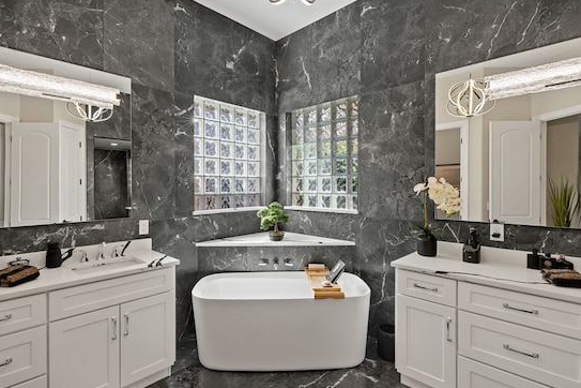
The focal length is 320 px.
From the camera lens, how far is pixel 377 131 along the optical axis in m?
3.02

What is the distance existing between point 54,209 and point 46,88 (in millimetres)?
854

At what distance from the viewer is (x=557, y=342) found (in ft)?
5.66

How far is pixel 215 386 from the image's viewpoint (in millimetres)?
2275

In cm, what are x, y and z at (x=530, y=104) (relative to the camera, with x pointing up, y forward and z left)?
(61, 224, -163)

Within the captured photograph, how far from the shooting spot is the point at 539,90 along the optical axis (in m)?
2.19

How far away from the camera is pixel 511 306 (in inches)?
73.0

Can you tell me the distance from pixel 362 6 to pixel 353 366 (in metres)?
3.21

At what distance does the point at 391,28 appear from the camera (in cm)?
289

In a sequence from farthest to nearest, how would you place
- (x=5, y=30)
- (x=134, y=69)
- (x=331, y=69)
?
(x=331, y=69) > (x=134, y=69) > (x=5, y=30)

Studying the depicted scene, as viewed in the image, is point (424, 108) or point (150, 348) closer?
point (150, 348)

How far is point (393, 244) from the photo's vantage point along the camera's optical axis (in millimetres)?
2900

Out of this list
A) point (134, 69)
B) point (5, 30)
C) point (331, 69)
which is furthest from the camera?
point (331, 69)

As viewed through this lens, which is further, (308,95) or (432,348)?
(308,95)

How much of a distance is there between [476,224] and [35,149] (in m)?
3.23

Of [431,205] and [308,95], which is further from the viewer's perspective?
[308,95]

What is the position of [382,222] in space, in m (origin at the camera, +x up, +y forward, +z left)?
(-0.26, 2.97, -0.84)

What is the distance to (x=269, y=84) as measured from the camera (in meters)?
3.85

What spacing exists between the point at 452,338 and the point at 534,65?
189cm

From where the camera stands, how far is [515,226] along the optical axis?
91.2 inches

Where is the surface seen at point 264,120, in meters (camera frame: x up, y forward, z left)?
(0.90, 3.87, 0.32)

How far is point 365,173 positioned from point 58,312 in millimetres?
2604

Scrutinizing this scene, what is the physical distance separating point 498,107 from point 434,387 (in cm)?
199
